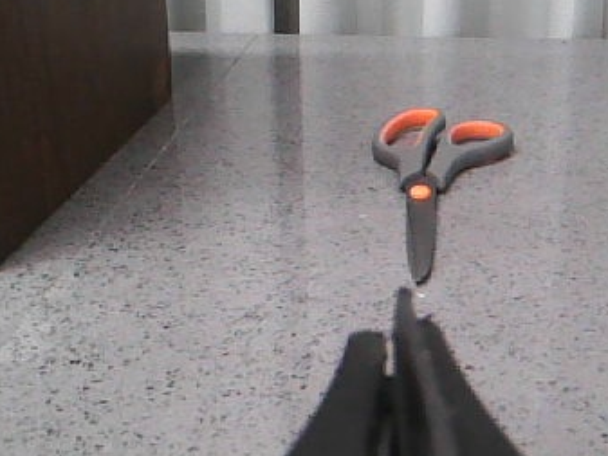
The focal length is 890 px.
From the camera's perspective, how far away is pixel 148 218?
424mm

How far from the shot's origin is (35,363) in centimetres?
32.0

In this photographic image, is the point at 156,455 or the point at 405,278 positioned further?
the point at 405,278

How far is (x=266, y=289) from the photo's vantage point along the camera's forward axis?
0.361 metres

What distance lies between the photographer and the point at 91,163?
47.1 cm

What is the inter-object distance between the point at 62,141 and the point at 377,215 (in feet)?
0.507

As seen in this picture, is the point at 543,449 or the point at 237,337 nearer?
the point at 543,449

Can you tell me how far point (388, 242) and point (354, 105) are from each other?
0.206m

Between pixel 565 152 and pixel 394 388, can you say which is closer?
pixel 394 388

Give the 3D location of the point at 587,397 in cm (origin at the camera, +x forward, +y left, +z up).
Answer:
(28.9, -9.2, -5.5)

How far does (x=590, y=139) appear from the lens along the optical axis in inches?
20.33

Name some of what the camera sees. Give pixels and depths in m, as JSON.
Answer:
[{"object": "scissors", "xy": [430, 179], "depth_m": 0.444}]

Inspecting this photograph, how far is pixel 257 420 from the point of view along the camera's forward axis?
0.285m

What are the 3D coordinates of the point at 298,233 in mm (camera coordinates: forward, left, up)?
(407, 2, -2)

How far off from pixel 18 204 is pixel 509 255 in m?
0.212

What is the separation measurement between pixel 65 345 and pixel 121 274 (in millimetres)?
52

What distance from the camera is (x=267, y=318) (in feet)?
1.118

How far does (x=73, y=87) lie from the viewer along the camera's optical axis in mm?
442
